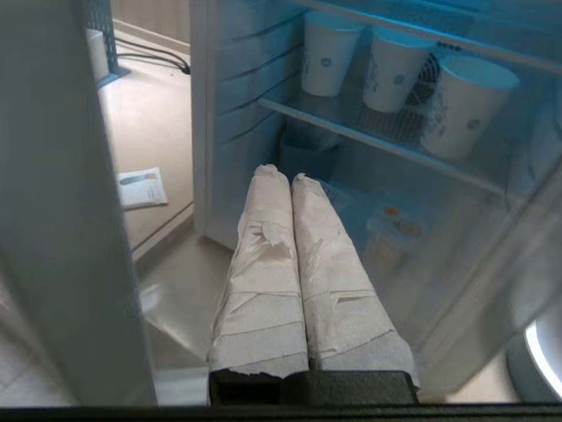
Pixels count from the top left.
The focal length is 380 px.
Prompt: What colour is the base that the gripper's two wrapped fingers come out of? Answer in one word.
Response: Black

Prompt: Compare the depth of the spot at pixel (347, 193) and the spot at pixel (473, 178). Which is farther?
Response: spot at pixel (347, 193)

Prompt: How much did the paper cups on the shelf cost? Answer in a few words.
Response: Can't tell from the photo.

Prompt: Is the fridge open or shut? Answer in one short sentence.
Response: The fridge is open.

Prompt: Quick check: how far is the spot at pixel (422, 366) from the cups seen at (394, 67)? Use millimeters. Leave out the unit.
Response: 325

